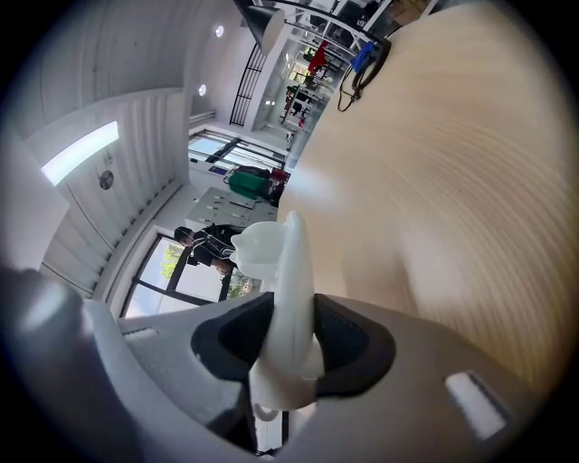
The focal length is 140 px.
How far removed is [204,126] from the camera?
4583 mm

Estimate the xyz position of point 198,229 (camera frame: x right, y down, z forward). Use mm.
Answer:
(-1386, 21, 1741)

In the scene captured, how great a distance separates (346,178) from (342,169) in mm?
41

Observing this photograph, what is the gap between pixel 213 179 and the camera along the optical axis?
112.86 inches

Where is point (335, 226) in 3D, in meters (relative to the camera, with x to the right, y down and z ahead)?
(0.079, -0.002, 0.265)

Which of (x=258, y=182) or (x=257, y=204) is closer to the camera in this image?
(x=257, y=204)

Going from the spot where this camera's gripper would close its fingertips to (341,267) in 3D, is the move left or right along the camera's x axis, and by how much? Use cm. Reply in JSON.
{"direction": "right", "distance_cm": 8.3}

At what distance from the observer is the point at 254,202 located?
2.37 meters

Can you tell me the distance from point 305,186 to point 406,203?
1.367 ft

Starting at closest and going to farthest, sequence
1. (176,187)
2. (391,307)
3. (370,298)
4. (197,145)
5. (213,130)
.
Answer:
(391,307) → (370,298) → (176,187) → (197,145) → (213,130)

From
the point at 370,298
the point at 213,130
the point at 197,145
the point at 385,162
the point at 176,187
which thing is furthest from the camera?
the point at 213,130

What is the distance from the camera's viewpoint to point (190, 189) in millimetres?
2426

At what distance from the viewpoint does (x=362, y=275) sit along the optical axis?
171mm

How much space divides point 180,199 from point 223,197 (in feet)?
3.40

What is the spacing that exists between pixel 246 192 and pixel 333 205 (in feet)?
9.67

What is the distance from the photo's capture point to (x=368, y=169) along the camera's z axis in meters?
0.21

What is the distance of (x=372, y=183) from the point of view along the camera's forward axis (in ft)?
0.65

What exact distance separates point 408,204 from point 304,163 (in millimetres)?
582

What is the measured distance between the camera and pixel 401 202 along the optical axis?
0.14m

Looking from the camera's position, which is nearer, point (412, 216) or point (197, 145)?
point (412, 216)

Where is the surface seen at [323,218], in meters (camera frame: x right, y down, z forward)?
(0.067, -0.022, 0.318)

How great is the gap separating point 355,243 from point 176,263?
2.63 metres

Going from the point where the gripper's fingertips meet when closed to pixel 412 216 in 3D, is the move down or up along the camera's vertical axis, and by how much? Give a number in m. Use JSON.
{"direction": "up", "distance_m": 0.065}

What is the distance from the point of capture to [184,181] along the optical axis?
7.893 ft

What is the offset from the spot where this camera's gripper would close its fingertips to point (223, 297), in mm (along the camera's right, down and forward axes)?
(-1097, 1038, 1756)

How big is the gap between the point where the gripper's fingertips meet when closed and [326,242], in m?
0.19

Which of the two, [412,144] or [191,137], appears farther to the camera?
[191,137]
